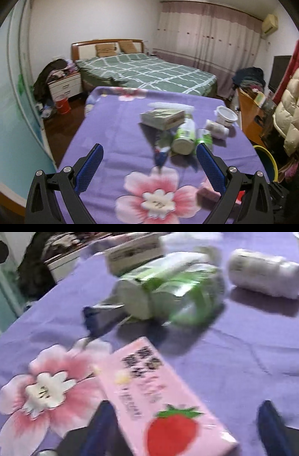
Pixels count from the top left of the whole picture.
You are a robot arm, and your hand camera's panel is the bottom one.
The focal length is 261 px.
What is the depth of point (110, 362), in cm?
19.8
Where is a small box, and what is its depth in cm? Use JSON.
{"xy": [135, 252], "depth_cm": 30.2}
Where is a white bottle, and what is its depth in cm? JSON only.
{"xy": [264, 274], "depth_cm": 26.3}
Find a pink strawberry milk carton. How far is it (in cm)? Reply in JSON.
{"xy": [167, 419], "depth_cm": 14.3}
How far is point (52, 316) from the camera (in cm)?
38.3
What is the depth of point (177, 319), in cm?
25.3
